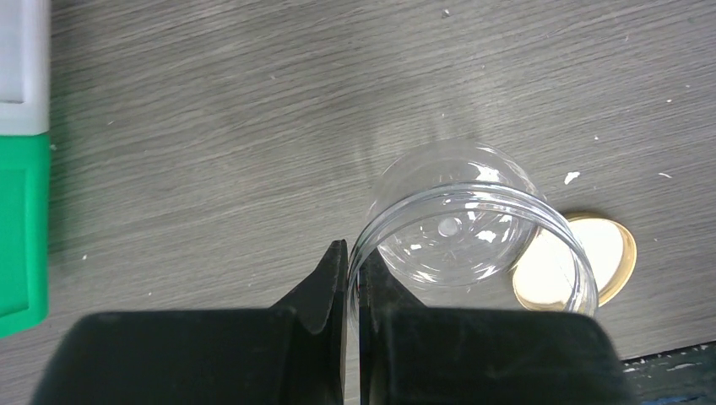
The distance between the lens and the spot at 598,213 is 24.6 centimeters.
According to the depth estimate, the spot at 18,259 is 18.7 centimeters from the camera.
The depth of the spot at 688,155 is 23.2 centimeters.
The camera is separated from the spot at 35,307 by 20.6 centimeters.
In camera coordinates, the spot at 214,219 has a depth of 22.6 centimeters.
